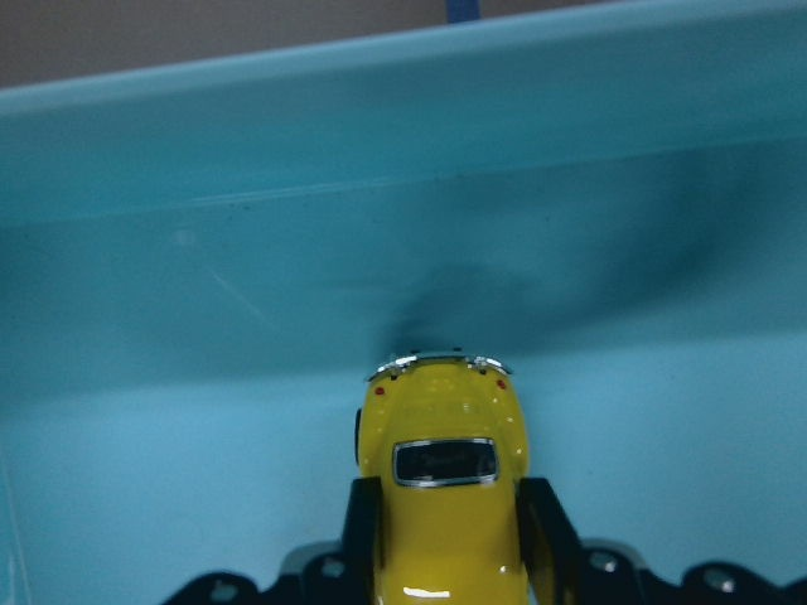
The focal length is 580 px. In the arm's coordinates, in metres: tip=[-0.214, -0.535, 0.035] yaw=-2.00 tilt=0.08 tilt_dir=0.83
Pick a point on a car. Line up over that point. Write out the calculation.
Car: pixel (441, 434)
Where the gripper would land: (450, 517)
Gap right in the image ≈ -0.001 m
Gap up in the image ≈ 0.025 m
Image right, in the arm's axes = (cos(yaw), sin(yaw)) = (cos(-2.00), sin(-2.00)) = (-0.416, -0.909)
Image up, in the arm's axes = (-sin(yaw), cos(yaw)) = (0.909, -0.416)
Move = gap right · image right + gap up · image up = -0.001 · (-0.416, -0.909) + 0.025 · (0.909, -0.416) = (0.023, -0.009) m
Target = tip + move = (-0.214, -0.535) + (0.023, -0.009) = (-0.191, -0.544) m
Length of the move = √(0.023² + (-0.009)²) = 0.025 m
Lined up already (within 0.02 m)? 0.025 ≥ 0.02, so no
